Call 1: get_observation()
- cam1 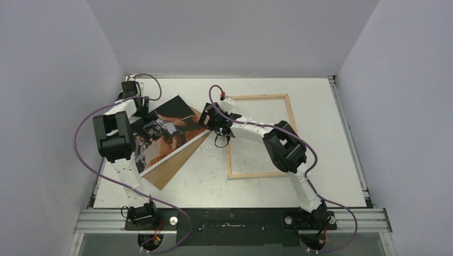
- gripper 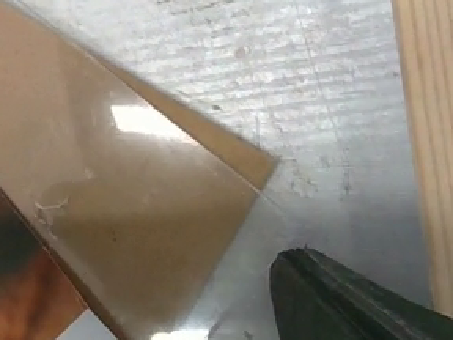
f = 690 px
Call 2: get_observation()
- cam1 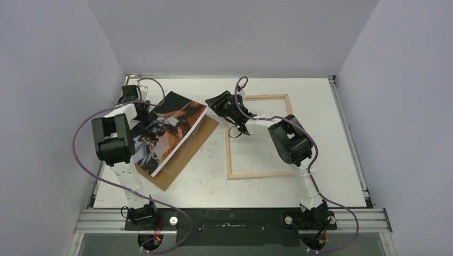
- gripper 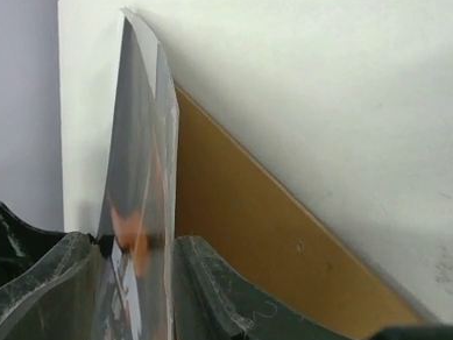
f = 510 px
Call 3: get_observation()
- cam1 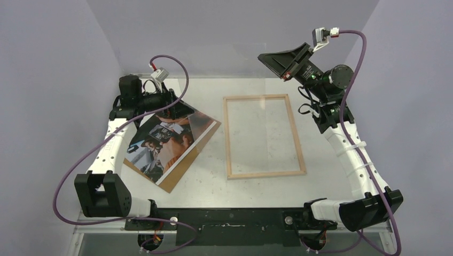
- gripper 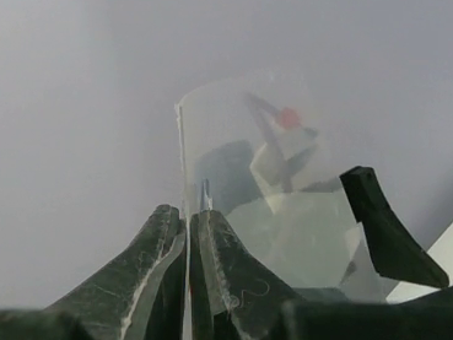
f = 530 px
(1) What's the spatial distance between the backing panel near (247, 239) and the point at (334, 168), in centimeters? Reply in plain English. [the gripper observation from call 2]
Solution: The backing panel near (247, 239) and the point at (334, 168) are 6.3 centimeters apart.
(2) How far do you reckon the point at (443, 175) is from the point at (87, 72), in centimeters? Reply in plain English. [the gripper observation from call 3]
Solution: The straight-line distance between the point at (443, 175) and the point at (87, 72) is 60.7 centimeters.
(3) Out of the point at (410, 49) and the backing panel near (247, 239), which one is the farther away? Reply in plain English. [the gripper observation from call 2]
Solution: Of the point at (410, 49) and the backing panel near (247, 239), the one with the larger depth is the backing panel near (247, 239).
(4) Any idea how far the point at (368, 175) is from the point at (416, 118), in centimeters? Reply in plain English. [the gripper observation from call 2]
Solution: As the crow flies, the point at (368, 175) to the point at (416, 118) is 2.8 centimeters.
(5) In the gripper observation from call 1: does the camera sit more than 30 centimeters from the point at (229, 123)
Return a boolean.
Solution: False
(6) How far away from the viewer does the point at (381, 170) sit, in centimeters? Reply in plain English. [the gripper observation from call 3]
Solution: The estimated depth of the point at (381, 170) from the camera is 89.2 centimeters.
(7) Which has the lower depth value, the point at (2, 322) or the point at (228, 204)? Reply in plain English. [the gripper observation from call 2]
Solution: Out of the point at (2, 322) and the point at (228, 204), closest to the camera is the point at (2, 322).
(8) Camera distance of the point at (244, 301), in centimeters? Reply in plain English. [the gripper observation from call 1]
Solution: The photo places the point at (244, 301) at a depth of 16.0 centimeters.
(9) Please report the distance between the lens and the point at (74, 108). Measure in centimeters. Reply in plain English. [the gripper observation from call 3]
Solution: From the lens, the point at (74, 108) is about 77.2 centimeters away.
